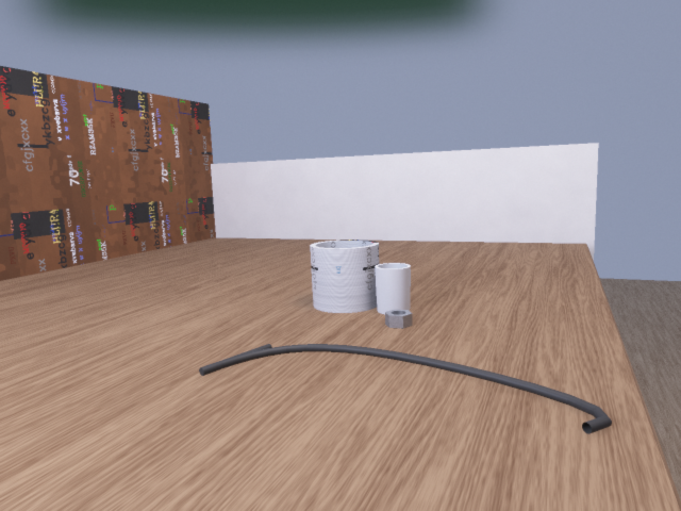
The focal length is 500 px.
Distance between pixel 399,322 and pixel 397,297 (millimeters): 40 mm
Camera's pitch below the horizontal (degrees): 9 deg
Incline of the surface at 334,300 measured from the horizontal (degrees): 89 deg
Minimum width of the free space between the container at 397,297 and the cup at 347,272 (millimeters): 3 mm
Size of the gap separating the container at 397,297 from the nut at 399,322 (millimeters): 18 mm
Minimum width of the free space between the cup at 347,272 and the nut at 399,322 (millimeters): 42 mm
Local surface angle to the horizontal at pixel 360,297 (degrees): 89 deg
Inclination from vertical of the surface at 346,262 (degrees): 0 deg
